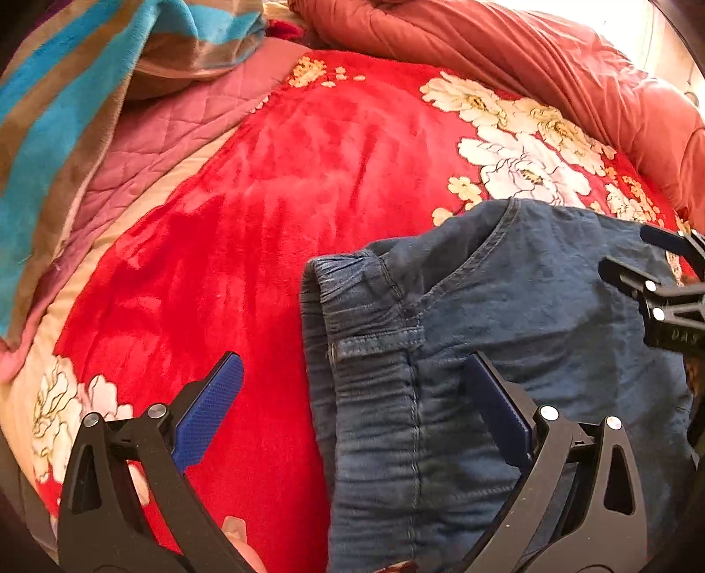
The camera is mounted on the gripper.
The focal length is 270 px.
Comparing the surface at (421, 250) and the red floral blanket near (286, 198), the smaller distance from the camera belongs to the surface at (421, 250).
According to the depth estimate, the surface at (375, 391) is 4.2 inches from the camera.
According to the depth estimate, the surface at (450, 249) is 5.0 inches from the camera.
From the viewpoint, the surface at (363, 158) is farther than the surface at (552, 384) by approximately 3.9 inches.
